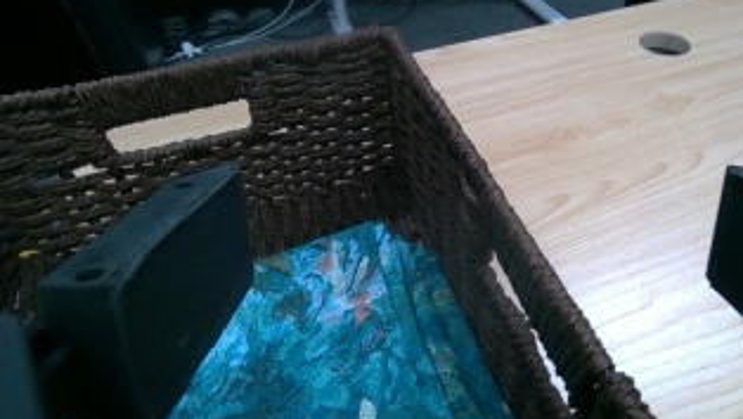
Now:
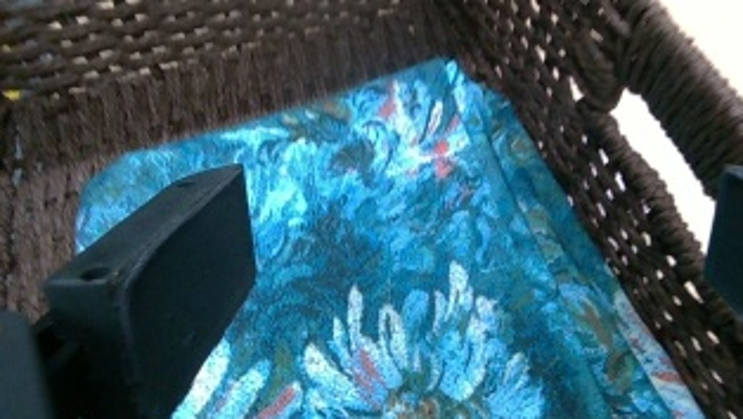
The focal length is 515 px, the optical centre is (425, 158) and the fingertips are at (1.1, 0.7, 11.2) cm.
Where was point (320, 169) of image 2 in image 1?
[263, 315]
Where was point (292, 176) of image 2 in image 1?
[238, 321]
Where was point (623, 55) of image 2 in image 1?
[477, 219]
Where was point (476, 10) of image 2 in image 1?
[410, 180]
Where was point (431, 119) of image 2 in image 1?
[358, 272]
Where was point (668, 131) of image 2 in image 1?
[508, 278]
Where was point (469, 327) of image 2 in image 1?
out of view
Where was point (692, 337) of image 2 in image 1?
out of view
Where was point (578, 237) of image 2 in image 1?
[482, 377]
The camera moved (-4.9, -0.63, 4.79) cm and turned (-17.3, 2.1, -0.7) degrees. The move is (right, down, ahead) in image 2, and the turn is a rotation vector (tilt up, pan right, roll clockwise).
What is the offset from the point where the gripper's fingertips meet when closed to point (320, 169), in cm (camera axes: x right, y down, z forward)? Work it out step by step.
In image 1: (263, 315)
Lens distortion: small
Without the rotation = (263, 315) rotated by (17.3, -2.1, 0.7) degrees = (249, 154)
Shift in x = 249 - 320 = -71 px
Pixels from centre = 249 - 425 = -176 px
Depth = (focal length · move right - pixels from centre · move ahead) / shift = (515 · (-4.9) - (-176) · 4.79) / (-71) = (-2523.5 - (-843.04)) / (-71) = -1680.46 / (-71) = 23.7 cm
Right of the camera = (x - centre x) · depth / focal length = (320 - 425) · 23.7 / 515 = -4.8 cm
Down from the camera = (y - centre y) · depth / focal length = (169 - 158) · 23.7 / 515 = 0.5 cm
From the fingertips = (right, down, depth) - fingertips = (-4.8, 0.5, 23.7) - (1.1, 0.7, 11.2) = (-5.9, -0.2, 12.5) cm
Between the fingers? no
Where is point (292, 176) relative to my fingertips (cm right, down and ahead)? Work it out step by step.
In image 1: (238, 321)
Lens distortion: small
Without the rotation = (238, 321) rotated by (17.3, -2.1, 0.7) degrees = (225, 159)
Shift in x = 225 - 292 = -67 px
Pixels from centre = 225 - 425 = -200 px
Depth = (focal length · move right - pixels from centre · move ahead) / shift = (515 · (-4.9) - (-200) · 4.79) / (-67) = (-2523.5 - (-958)) / (-67) = -1565.5 / (-67) = 23.4 cm
Right of the camera = (x - centre x) · depth / focal length = (292 - 425) · 23.4 / 515 = -6.0 cm
Down from the camera = (y - centre y) · depth / focal length = (176 - 158) · 23.4 / 515 = 0.8 cm
From the fingertips = (right, down, depth) - fingertips = (-6.0, 0.8, 23.4) - (1.1, 0.7, 11.2) = (-7.1, 0.1, 12.2) cm
Between the fingers? no
